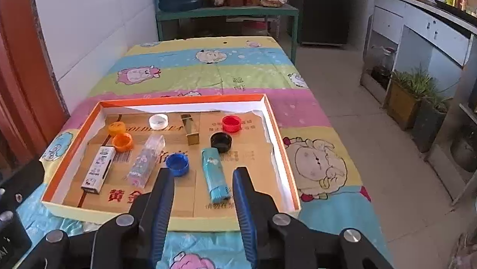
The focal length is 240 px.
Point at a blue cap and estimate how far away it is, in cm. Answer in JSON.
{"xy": [177, 163], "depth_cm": 30.6}
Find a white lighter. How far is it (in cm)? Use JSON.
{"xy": [97, 172], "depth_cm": 29.1}
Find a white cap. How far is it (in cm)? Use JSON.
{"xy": [158, 120], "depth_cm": 39.7}
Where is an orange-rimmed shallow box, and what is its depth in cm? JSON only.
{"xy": [279, 141], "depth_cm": 30.0}
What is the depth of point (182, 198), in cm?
27.1
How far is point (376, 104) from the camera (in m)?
1.287
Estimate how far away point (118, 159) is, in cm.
32.5
